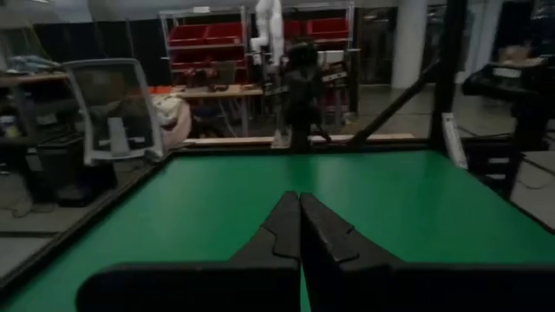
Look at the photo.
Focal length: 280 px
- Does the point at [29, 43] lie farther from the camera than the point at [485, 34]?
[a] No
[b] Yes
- [a]
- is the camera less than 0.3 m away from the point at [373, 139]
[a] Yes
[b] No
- [b]
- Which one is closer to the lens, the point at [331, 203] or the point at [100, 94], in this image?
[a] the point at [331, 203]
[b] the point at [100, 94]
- [a]
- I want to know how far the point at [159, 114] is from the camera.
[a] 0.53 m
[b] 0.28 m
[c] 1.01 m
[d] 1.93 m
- [d]
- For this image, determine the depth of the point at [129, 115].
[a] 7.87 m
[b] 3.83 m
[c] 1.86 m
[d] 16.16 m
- [c]
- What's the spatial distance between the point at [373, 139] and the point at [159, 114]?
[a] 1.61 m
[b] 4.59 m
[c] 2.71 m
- [a]
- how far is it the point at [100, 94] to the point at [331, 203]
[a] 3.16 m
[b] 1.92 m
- [b]
